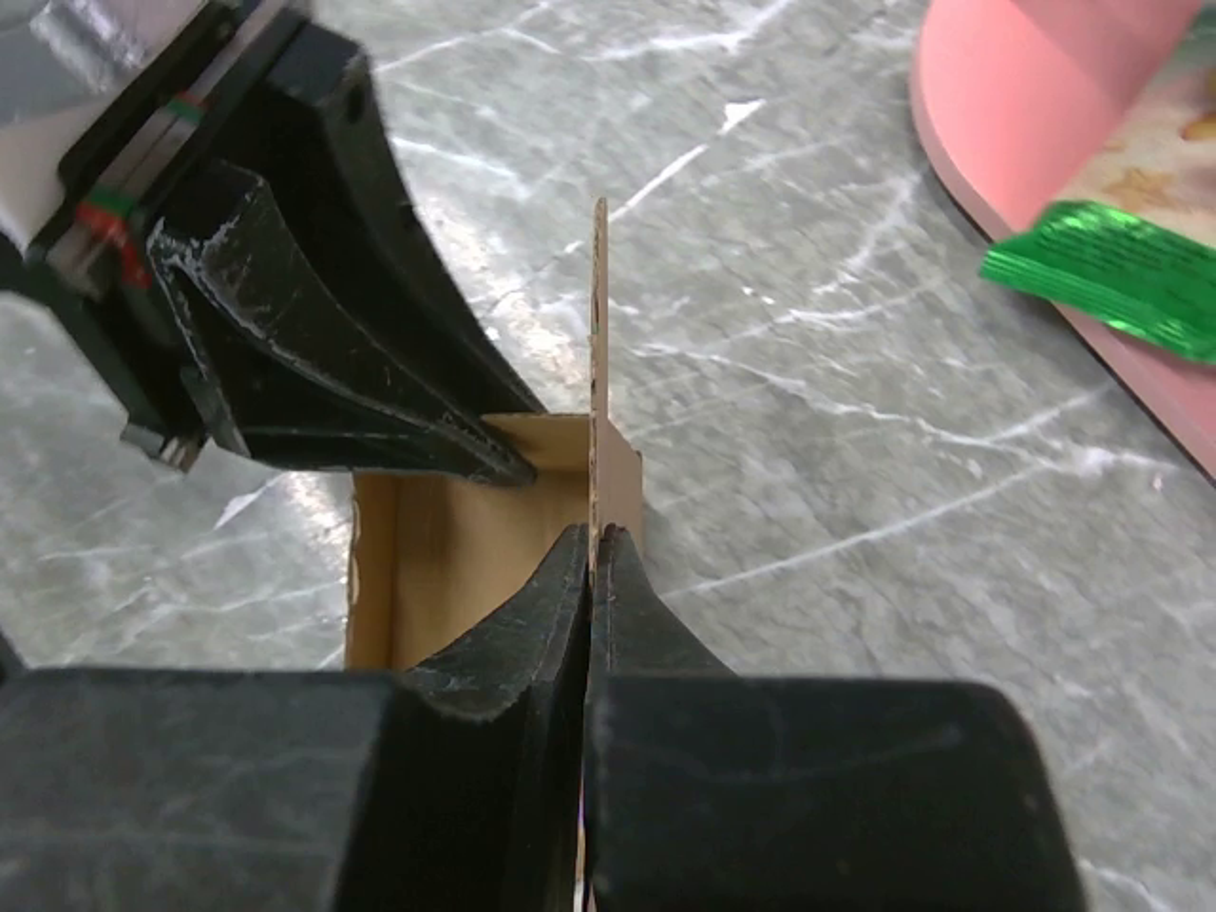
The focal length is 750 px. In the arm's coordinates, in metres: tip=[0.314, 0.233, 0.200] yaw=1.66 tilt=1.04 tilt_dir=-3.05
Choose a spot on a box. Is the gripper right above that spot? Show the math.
Box: pixel (445, 550)
Spot straight below the gripper: (617, 561)
Offset right in the picture ≈ -0.072 m
Offset up in the picture ≈ 0.004 m
Picture right, in the arm's axes = (cos(yaw), sin(yaw)) = (cos(1.66), sin(1.66)) = (-0.089, 0.996)
Picture up, in the arm's axes = (-sin(yaw), cos(yaw)) = (-0.996, -0.089)
Move = offset right × picture right + offset up × picture up = -0.072 × (-0.089, 0.996) + 0.004 × (-0.996, -0.089) = (0.002, -0.072) m
Target = tip + move = (0.314, 0.233) + (0.002, -0.072) = (0.316, 0.161) m
Distance to move = √(0.002² + (-0.072)²) = 0.072 m
Lined up (within 0.02 m)? 0.072 ≥ 0.02, so no
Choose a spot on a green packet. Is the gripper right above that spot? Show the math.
Green packet: pixel (1091, 257)
Spot straight below the gripper: (617, 561)
Offset right in the picture ≈ 0.188 m
Offset up in the picture ≈ 0.118 m
Picture right, in the arm's axes = (cos(yaw), sin(yaw)) = (cos(1.66), sin(1.66)) = (-0.089, 0.996)
Picture up, in the arm's axes = (-sin(yaw), cos(yaw)) = (-0.996, -0.089)
Move = offset right × picture right + offset up × picture up = 0.188 × (-0.089, 0.996) + 0.118 × (-0.996, -0.089) = (-0.134, 0.177) m
Target = tip + move = (0.314, 0.233) + (-0.134, 0.177) = (0.180, 0.410) m
Distance to move = √((-0.134)² + 0.177²) = 0.222 m
Lined up (within 0.02 m)? 0.222 ≥ 0.02, so no
